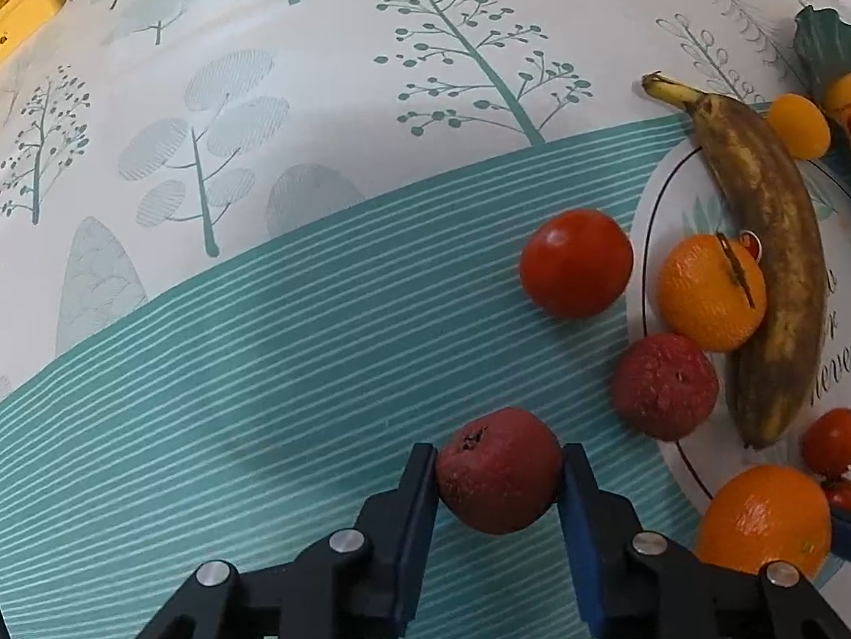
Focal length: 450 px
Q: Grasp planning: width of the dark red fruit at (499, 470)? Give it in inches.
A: ~1.2 inches
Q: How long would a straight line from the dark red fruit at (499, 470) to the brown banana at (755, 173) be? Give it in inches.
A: ~5.7 inches
